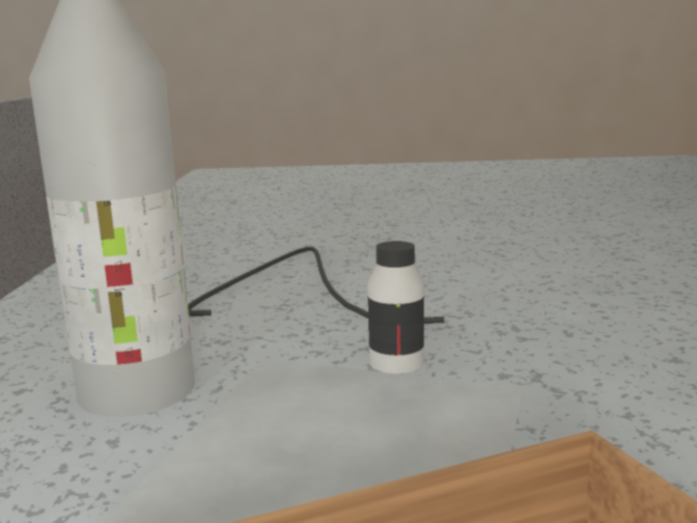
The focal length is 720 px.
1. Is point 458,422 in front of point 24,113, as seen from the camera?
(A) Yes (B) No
(A)
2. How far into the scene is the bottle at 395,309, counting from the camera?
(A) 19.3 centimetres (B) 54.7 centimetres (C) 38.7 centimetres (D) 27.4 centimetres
(B)
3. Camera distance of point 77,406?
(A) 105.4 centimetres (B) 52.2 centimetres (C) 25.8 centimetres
(B)
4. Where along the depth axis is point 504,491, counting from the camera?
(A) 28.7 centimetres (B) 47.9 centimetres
(A)
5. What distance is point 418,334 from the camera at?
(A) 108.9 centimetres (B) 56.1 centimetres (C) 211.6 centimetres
(B)
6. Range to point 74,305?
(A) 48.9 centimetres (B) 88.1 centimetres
(A)
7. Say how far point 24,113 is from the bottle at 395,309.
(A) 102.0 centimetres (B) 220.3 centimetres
(A)
